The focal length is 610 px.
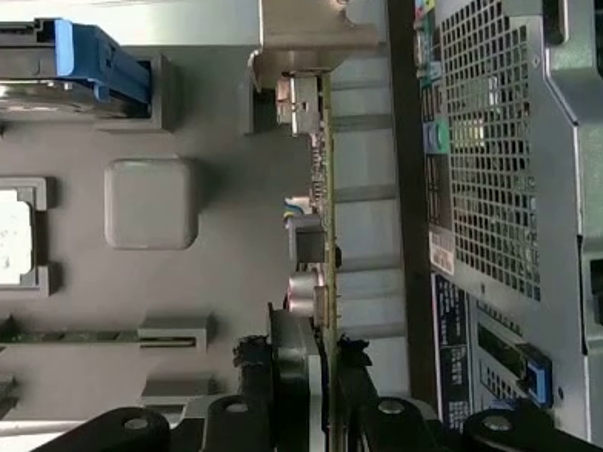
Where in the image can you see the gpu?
(322, 211)

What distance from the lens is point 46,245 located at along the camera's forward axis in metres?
0.327

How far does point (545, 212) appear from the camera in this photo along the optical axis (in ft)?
0.649

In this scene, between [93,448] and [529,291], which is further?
[529,291]

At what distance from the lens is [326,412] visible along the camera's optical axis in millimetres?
139

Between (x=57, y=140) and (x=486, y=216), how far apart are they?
223 mm

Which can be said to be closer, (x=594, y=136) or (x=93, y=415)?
(x=594, y=136)

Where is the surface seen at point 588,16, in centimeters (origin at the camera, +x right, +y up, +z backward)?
(8.8, 6.5, -18.6)

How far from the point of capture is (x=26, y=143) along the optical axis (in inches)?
12.57

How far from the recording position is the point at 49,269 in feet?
1.050

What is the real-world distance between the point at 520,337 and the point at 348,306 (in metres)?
0.133

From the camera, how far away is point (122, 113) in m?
0.271

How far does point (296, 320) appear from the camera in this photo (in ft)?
0.520

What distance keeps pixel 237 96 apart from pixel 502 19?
15.4 centimetres

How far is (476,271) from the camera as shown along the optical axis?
0.267 meters

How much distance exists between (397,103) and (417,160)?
0.105 ft

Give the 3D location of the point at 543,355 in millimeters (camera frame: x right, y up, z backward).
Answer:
(81, -43, -210)

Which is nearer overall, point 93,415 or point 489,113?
point 489,113
